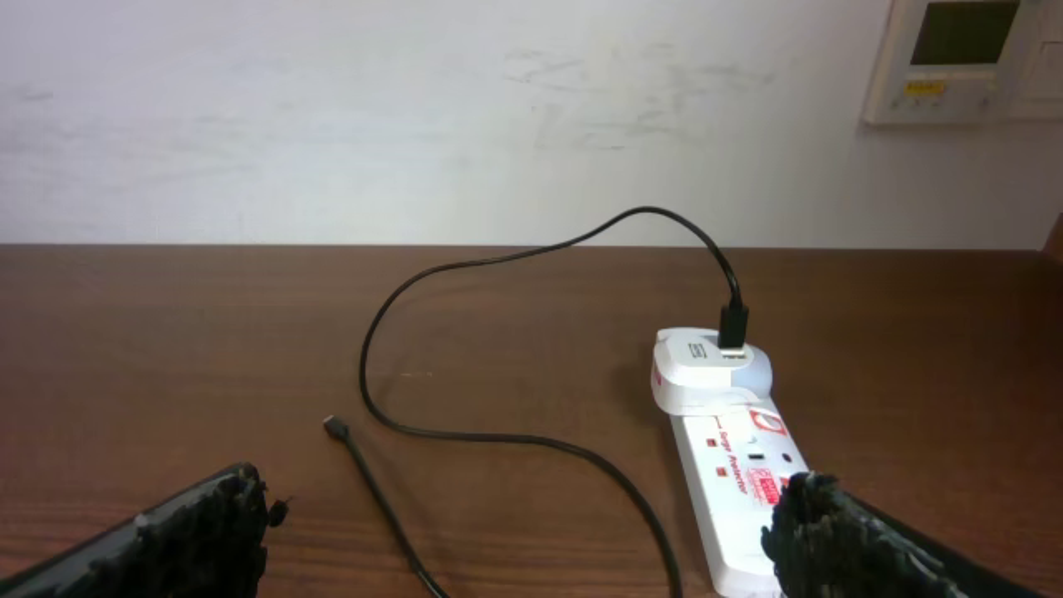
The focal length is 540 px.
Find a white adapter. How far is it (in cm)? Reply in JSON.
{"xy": [739, 455], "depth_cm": 30.0}
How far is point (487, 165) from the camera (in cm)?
58.4
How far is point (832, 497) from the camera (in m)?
0.080
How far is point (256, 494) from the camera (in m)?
0.093
